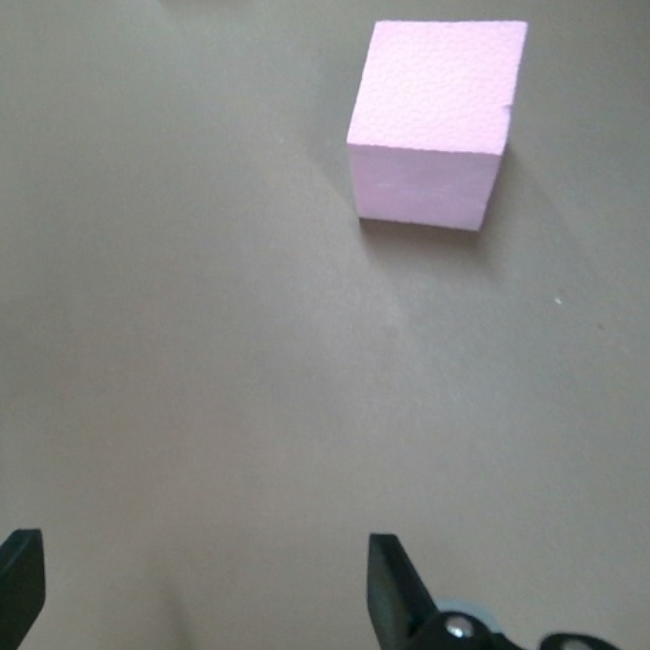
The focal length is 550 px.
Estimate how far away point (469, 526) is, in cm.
23.4
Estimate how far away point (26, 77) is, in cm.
37.6
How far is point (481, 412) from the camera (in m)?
0.244
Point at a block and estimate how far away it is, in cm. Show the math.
Pixel: (429, 129)
Edges: (356, 104), (507, 131)
Apparent size = √((507 - 356)² + (131 - 104)²) = 153 px
Actual size ≈ 6.1 cm
Distance = focal length · actual size / apparent size = 550 · 6.1 / 153 = 21.9 cm
